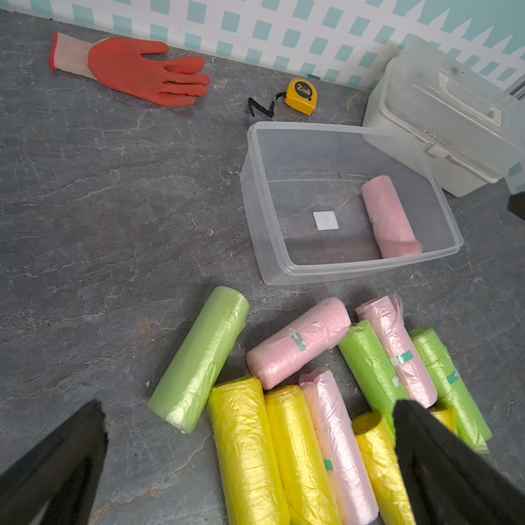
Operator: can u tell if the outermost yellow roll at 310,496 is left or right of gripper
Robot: Right!
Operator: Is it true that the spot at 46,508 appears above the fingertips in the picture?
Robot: No.
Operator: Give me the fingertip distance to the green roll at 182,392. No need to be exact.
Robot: 22 cm from the fingertips.
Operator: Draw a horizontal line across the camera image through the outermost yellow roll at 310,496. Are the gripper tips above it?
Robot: Yes.
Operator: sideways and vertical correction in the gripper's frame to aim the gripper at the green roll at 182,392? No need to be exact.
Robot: You'd move 6 cm to the left and 15 cm down.
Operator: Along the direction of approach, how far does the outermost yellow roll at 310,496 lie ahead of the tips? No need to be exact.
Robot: Around 9 cm to go.
